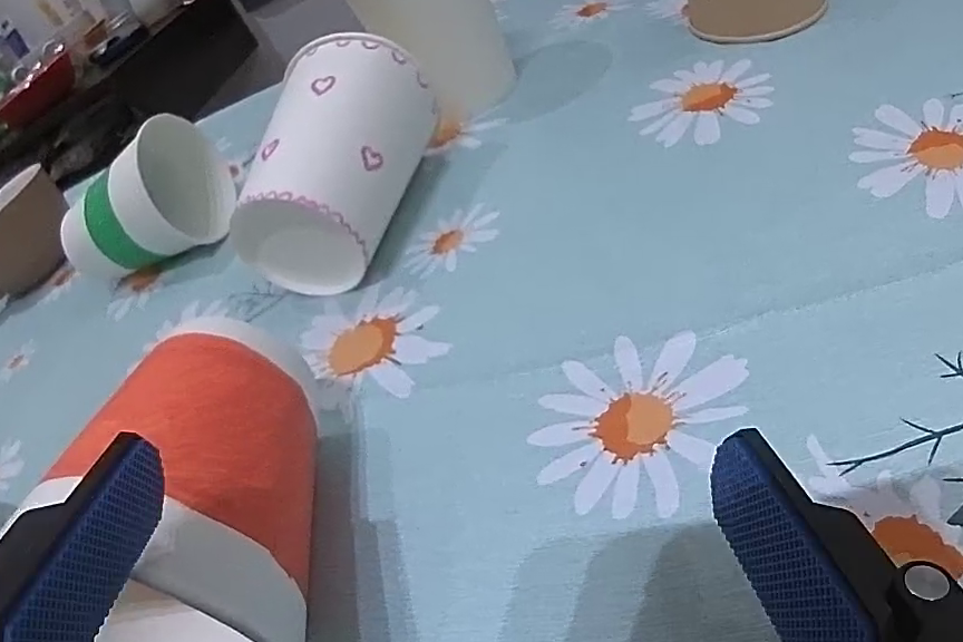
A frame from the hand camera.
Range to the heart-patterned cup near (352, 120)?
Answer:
Roughly 25.3 cm
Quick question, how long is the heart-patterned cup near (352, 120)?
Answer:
Roughly 11.0 cm
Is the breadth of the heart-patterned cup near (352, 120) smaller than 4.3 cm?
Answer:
No
